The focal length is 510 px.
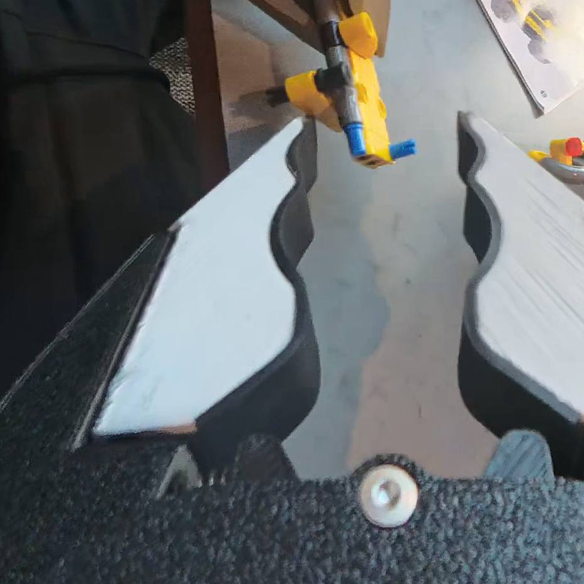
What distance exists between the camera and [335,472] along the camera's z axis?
0.562 feet

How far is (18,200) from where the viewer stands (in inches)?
8.52

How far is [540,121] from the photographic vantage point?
0.710 feet

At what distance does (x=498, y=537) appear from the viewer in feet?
0.17

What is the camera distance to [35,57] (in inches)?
8.75

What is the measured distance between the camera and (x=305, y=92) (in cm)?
13.5

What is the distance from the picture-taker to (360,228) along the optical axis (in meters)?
0.18

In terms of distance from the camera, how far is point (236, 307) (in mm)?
83
